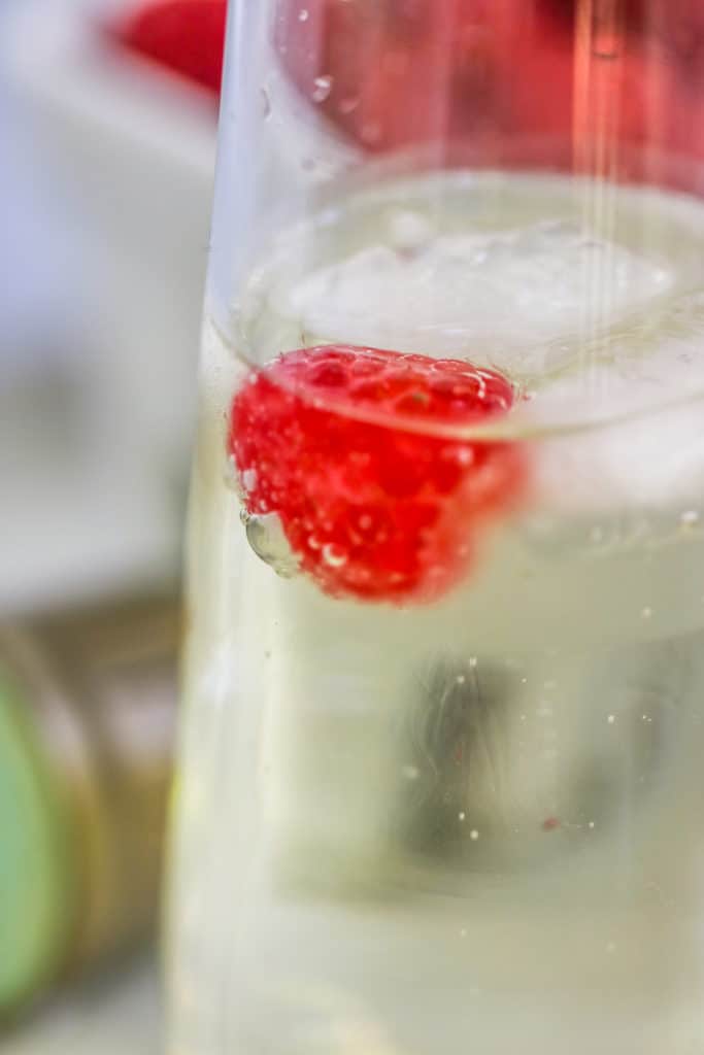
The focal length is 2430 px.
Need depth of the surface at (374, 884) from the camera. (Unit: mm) 179 millimetres.
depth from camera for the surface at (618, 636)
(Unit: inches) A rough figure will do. That's 7 inches.
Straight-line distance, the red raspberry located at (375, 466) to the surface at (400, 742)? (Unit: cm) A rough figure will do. Roughly 2 centimetres in a straight line.
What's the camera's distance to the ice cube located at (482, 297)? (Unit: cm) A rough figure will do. I'd estimate 18 centimetres.
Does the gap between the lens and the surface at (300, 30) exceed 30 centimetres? no
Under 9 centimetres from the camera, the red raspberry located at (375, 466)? no
